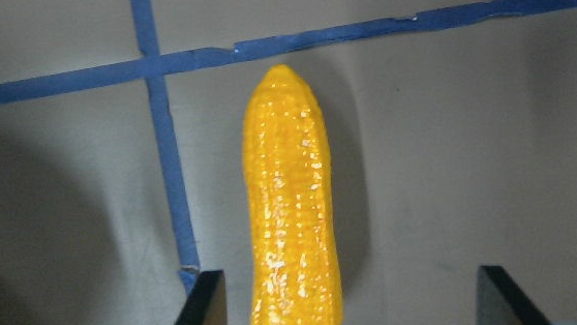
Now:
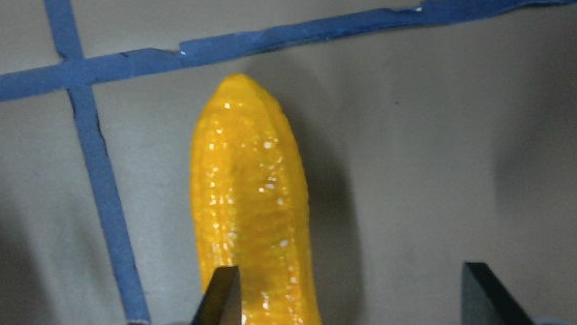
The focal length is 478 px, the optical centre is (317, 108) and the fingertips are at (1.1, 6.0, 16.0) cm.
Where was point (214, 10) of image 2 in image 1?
[261, 19]
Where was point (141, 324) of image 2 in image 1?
[191, 268]
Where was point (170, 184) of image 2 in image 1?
[221, 153]
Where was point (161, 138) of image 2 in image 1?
[216, 117]
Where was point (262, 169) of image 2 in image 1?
[299, 132]
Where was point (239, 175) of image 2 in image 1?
[282, 136]
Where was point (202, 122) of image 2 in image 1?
[255, 98]
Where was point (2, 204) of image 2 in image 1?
[86, 170]
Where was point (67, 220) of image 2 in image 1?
[138, 183]
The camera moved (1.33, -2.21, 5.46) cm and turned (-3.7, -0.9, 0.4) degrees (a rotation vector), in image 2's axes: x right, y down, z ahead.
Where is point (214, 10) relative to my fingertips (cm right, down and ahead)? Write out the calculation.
Match in image 1: (261, 19)
Lens distortion: small
With the camera's turn undone = (261, 19) rotated by (3.7, 0.9, -0.4) degrees = (267, -13)
Disparity in x = 267 - 214 = 53 px
Pixels from centre = 267 - 317 = -50 px
Depth = (focal length * move right - pixels from centre * move ahead) / disparity = (478 * 1.33 - (-50) * 5.46) / 53 = (635.74 - (-273)) / 53 = 908.74 / 53 = 17.1 cm
Right of the camera = (x - centre x) * depth / focal length = (214 - 317) * 17.1 / 478 = -3.7 cm
Down from the camera = (y - centre y) * depth / focal length = (10 - 108) * 17.1 / 478 = -3.5 cm
From the fingertips = (right, down, depth) - fingertips = (-3.7, -3.5, 17.1) - (1.1, 6.0, 16.0) = (-4.8, -9.5, 1.1) cm
Is that point where the fingertips would close? no
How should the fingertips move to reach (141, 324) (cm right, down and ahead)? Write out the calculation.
Match in image 1: (191, 268)
Lens distortion: small
With the camera's turn undone = (191, 268) rotated by (3.7, 0.9, -0.4) degrees = (202, 235)
Disparity in y = 235 - 324 = -89 px
Pixels from centre = 235 - 108 = 127 px
Depth = (focal length * move down - pixels from centre * move ahead) / disparity = (478 * (-2.21) - 127 * 5.46) / (-89) = (-1056.38 - 693.42) / (-89) = -1749.8 / (-89) = 19.7 cm
Right of the camera = (x - centre x) * depth / focal length = (141 - 317) * 19.7 / 478 = -7.3 cm
Down from the camera = (y - centre y) * depth / focal length = (324 - 108) * 19.7 / 478 = 8.9 cm
From the fingertips = (right, down, depth) - fingertips = (-7.3, 8.9, 19.7) - (1.1, 6.0, 16.0) = (-8.4, 2.9, 3.7) cm
Is that point where the fingertips would close? no
